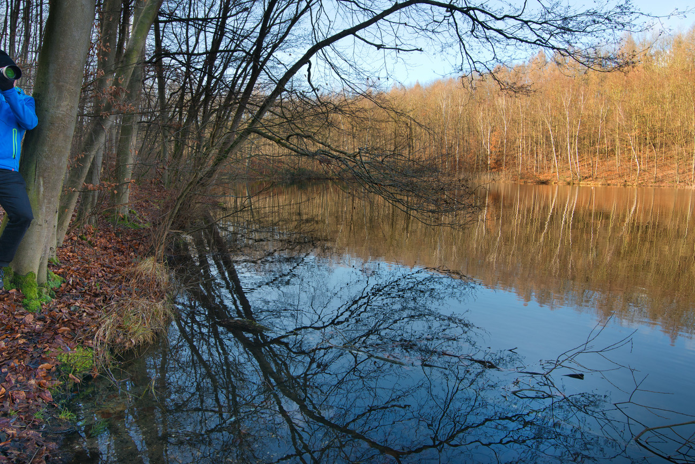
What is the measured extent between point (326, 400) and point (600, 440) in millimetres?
2246

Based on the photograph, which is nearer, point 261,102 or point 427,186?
point 427,186

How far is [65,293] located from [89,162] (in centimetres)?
181

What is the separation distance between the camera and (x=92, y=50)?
578 cm

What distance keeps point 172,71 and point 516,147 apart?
140 ft

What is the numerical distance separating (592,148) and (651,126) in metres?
5.11

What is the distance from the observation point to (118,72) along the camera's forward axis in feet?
21.2

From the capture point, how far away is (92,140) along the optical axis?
5656mm

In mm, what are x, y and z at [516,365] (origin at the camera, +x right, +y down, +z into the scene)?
(1817, 1438, 4928)

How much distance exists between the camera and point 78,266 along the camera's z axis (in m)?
5.70

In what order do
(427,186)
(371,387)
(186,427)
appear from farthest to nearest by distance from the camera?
(427,186) > (371,387) > (186,427)

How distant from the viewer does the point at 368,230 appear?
48.5ft

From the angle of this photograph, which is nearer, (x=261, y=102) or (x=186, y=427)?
(x=186, y=427)

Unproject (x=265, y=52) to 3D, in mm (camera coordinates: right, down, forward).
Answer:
(-1422, -3109, 7646)

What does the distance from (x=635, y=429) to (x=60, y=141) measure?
18.5ft

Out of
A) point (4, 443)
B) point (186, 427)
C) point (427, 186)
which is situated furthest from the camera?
point (427, 186)

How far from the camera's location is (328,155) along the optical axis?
683cm

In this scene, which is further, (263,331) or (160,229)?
(160,229)

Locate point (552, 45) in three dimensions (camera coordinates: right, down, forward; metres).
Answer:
(2.95, -2.69, 6.54)

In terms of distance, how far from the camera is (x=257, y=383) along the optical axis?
4318 millimetres

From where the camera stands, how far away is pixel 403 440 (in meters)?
3.49

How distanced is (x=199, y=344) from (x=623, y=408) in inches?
173

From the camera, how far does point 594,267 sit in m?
9.68
